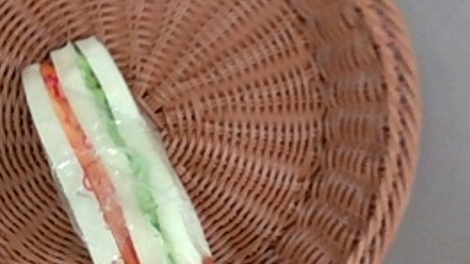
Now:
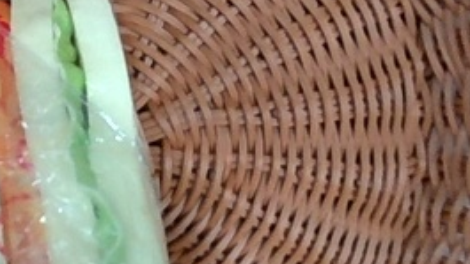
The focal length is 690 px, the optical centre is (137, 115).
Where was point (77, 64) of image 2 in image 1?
[98, 87]
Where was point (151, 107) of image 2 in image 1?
[149, 92]
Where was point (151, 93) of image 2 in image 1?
[146, 84]
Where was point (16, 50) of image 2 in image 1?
[65, 90]
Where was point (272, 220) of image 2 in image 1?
[239, 130]
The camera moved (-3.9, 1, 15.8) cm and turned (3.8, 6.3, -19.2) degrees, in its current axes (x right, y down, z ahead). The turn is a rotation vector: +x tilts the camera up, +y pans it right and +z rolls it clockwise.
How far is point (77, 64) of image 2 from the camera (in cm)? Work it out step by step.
Same point in image 1: (98, 87)
Lens distortion: small
With the camera's turn undone = (98, 87) rotated by (-3.8, -6.3, 19.2) degrees = (27, 108)
Shift in x = 27 − 77 = -50 px
Pixels from centre = 27 − 137 = -110 px
Depth = (focal length × move right − pixels from centre × move ahead) ÷ shift = (690 × (-3.9) − (-110) × 15.8) ÷ (-50) = (-2691 − (-1738)) ÷ (-50) = -953 ÷ (-50) = 19.1 cm
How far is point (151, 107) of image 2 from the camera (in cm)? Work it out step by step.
Same point in image 1: (149, 92)
Lens distortion: small
With the camera's turn undone = (149, 92) rotated by (-3.8, -6.3, 19.2) degrees = (74, 130)
Shift in x = 74 − 151 = -77 px
Pixels from centre = 74 − 137 = -63 px
Depth = (focal length × move right − pixels from centre × move ahead) ÷ shift = (690 × (-3.9) − (-63) × 15.8) ÷ (-77) = (-2691 − (-995.4)) ÷ (-77) = -1695.6 ÷ (-77) = 22.0 cm
